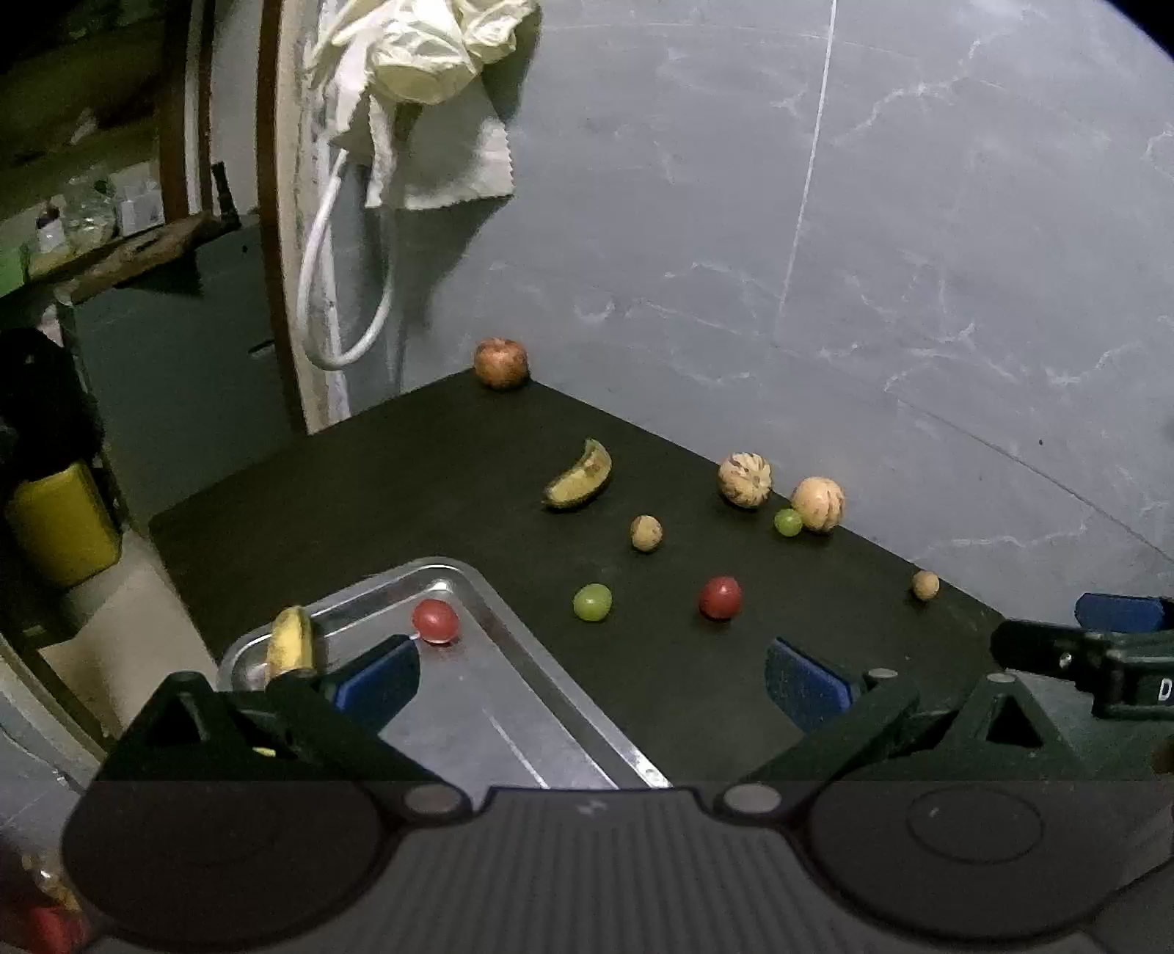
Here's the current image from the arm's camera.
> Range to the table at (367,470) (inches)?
19.6 inches
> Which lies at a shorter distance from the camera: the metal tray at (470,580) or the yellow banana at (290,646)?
The yellow banana
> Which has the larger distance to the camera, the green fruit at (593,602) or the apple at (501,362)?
The apple
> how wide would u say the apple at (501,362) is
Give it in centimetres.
6.7 centimetres
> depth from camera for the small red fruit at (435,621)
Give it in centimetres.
34.1 centimetres
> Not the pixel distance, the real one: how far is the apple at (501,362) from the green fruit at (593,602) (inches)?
13.9 inches
